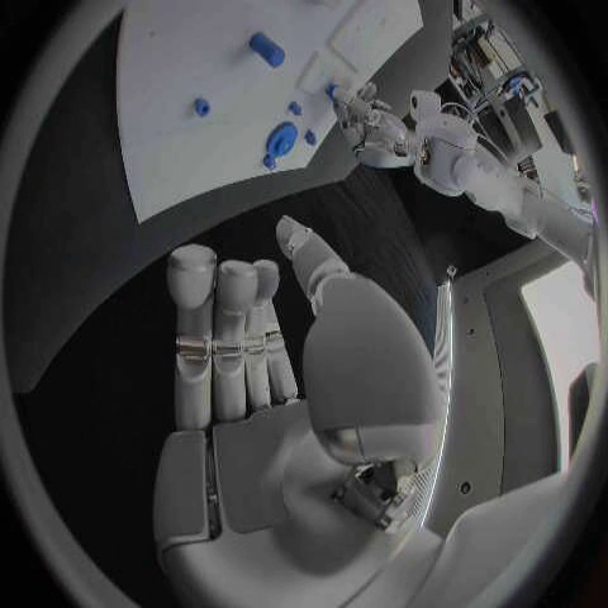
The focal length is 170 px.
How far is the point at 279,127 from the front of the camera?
0.698 ft

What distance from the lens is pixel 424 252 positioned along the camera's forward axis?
7.642 feet

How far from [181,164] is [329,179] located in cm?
56.8

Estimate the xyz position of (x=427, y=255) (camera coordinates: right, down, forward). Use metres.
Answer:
(2.194, -0.658, 2.378)

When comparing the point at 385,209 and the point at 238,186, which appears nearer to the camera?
the point at 238,186

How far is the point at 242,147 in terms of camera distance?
205mm

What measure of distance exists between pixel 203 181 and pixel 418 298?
6.407 ft

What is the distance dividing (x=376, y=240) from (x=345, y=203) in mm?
375

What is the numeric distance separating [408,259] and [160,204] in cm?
210.5

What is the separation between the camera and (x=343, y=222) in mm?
1100

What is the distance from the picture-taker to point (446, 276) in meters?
2.212

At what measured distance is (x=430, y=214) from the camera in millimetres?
2180

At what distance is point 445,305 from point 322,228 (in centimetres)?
215.9

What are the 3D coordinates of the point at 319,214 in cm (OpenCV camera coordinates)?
(12.8, -43.0, 97.6)

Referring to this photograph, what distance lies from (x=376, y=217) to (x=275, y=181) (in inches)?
56.59

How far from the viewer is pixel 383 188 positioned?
1951 mm

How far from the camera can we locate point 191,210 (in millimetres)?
243

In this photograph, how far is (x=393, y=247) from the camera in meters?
1.494

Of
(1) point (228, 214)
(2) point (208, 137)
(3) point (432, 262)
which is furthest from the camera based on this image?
(3) point (432, 262)

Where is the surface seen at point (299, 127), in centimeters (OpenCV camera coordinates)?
(0.2, -24.8, 24.0)

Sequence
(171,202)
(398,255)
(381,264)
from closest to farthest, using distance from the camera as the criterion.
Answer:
(171,202)
(381,264)
(398,255)

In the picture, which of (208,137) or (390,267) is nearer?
(208,137)

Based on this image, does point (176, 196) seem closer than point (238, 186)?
Yes
